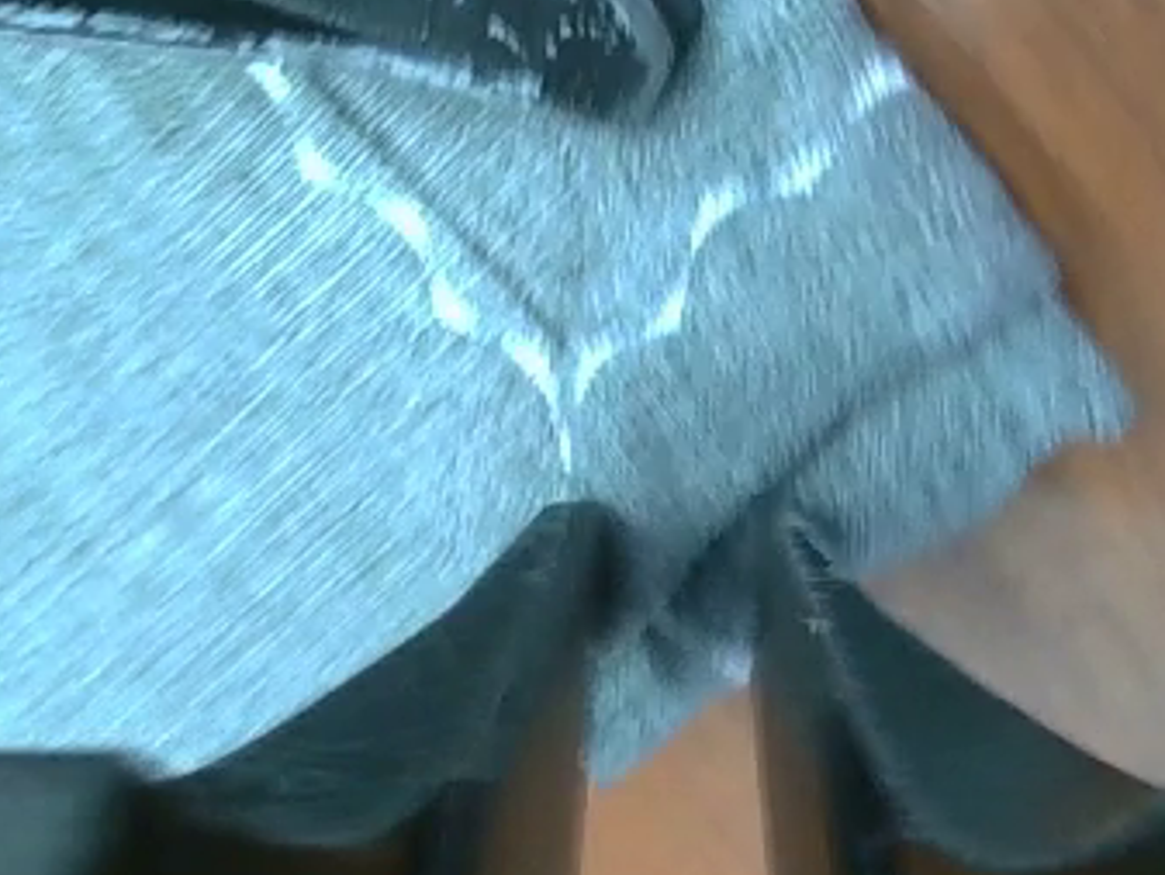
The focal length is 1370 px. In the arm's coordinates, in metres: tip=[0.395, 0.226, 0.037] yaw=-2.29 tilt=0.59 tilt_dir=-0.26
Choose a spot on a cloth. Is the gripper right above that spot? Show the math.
Cloth: pixel (126, 378)
Going straight down, the gripper lands at: (685, 504)
Offset right in the picture ≈ -0.088 m
Offset up in the picture ≈ 0.000 m
Picture right, in the arm's axes = (cos(yaw), sin(yaw)) = (cos(-2.29), sin(-2.29)) = (-0.659, -0.752)
Picture up, in the arm's axes = (-sin(yaw), cos(yaw)) = (0.752, -0.659)
Move = offset right · picture right + offset up · picture up = -0.088 · (-0.659, -0.752) + 0.000 · (0.752, -0.659) = (0.058, 0.066) m
New position = tip + move = (0.395, 0.226) + (0.058, 0.066) = (0.453, 0.292) m
Length of the move = √(0.058² + 0.066²) = 0.088 m
Lined up (within 0.02 m)? 0.088 ≥ 0.02, so no
